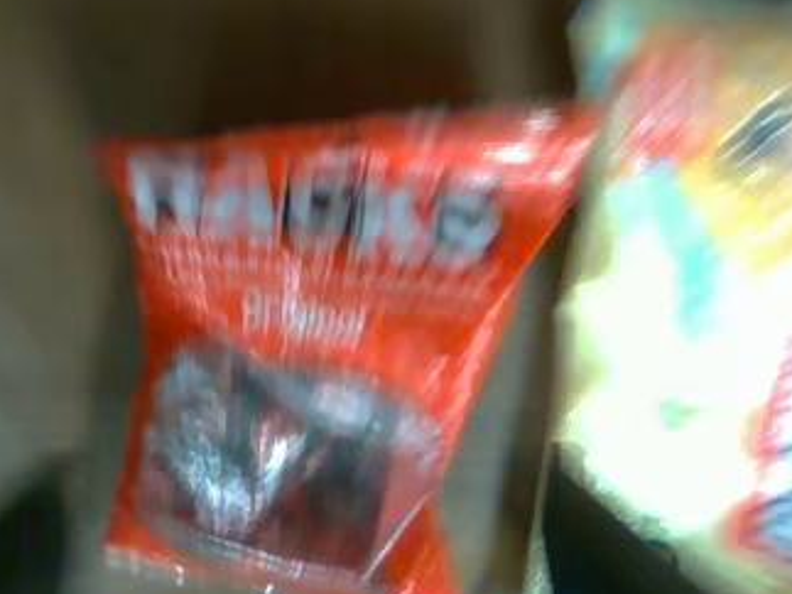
Give me the fingertip distance to the red snack bag at (337, 239). Reply in plain English.
Answer: The straight-line distance between the gripper tips and the red snack bag at (337, 239) is 81 mm.
